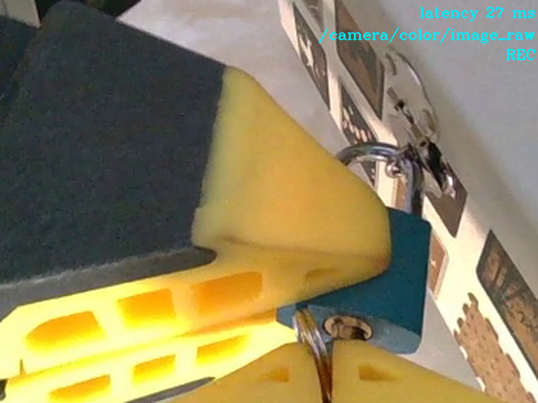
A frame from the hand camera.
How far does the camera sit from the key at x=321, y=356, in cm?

The z-distance from the camera to the key at x=321, y=356 is 8.5 cm.

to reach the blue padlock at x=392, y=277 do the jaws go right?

Yes.

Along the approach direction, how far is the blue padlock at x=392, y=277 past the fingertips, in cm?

The approach depth from the fingertips to the blue padlock at x=392, y=277 is about 1.5 cm.

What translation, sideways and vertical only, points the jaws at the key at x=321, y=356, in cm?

The in-plane displacement between the gripper axis and the key at x=321, y=356 amounts to 0.0 cm to the left and 0.9 cm up.

